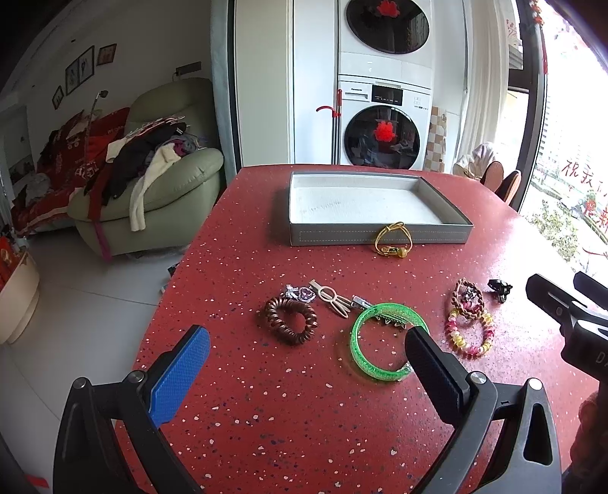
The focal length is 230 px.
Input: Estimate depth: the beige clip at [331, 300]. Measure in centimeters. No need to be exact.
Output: 24 centimeters
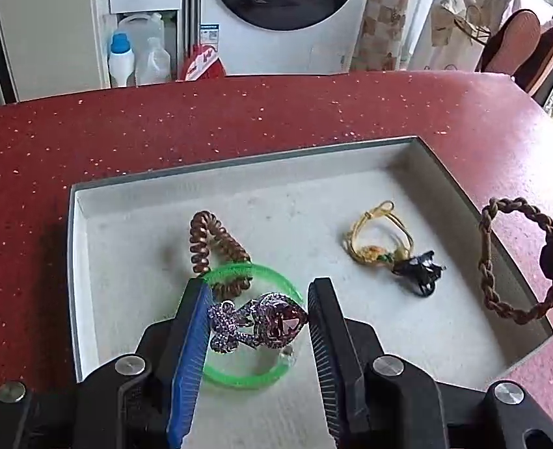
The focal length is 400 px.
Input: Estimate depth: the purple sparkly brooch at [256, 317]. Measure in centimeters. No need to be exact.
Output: 12 centimeters
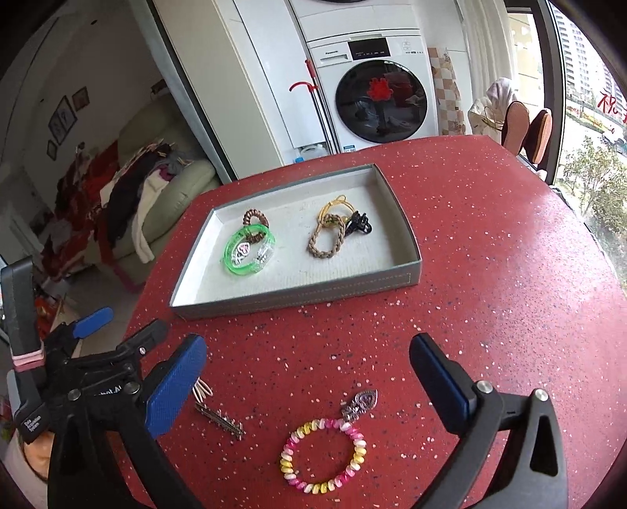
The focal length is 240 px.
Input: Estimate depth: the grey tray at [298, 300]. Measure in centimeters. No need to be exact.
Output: 24 centimeters
